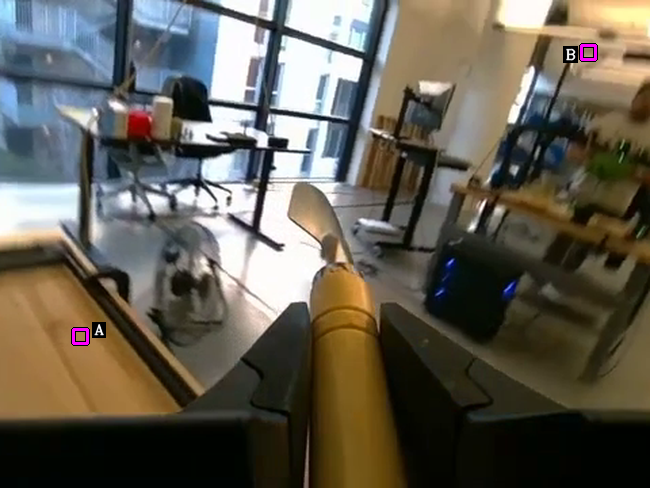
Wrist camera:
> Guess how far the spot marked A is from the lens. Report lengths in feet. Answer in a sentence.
That's 2.2 ft.
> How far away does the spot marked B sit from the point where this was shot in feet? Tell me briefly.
Around 9.8 ft.
